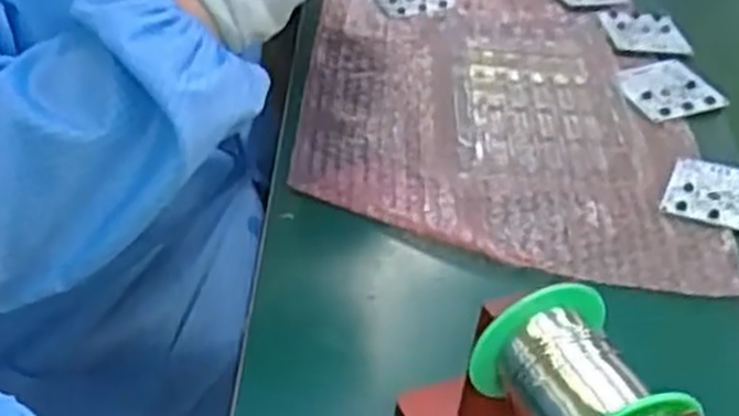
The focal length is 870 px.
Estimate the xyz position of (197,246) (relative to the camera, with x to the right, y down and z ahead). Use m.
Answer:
(-0.141, 0.032, 0.704)

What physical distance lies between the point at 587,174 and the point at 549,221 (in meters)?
0.066

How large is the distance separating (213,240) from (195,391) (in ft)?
0.415

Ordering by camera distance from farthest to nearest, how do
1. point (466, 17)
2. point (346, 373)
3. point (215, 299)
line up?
1. point (466, 17)
2. point (215, 299)
3. point (346, 373)

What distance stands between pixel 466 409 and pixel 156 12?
0.255 meters

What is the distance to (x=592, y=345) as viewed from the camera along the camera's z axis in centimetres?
37.9

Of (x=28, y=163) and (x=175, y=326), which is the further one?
(x=175, y=326)

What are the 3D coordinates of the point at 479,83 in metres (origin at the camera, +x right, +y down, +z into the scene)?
(0.086, -0.099, 0.732)

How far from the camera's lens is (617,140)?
663 millimetres

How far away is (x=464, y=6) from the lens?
33.71 inches

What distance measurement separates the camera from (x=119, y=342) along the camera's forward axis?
2.269 feet

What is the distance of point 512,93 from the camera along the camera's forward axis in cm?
72.7

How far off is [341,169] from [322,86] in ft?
0.431

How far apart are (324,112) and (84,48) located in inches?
10.89

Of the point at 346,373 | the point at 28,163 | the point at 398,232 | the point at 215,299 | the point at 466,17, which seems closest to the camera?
the point at 28,163

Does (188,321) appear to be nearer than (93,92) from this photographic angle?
No

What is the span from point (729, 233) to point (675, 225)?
0.109ft

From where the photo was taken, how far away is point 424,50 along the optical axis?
777 millimetres

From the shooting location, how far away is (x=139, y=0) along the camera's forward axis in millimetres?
446

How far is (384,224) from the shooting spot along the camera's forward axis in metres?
0.590

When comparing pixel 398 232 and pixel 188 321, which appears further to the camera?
pixel 188 321

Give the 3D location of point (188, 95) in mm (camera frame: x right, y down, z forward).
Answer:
(-89, -54, 424)

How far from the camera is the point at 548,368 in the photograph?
377mm
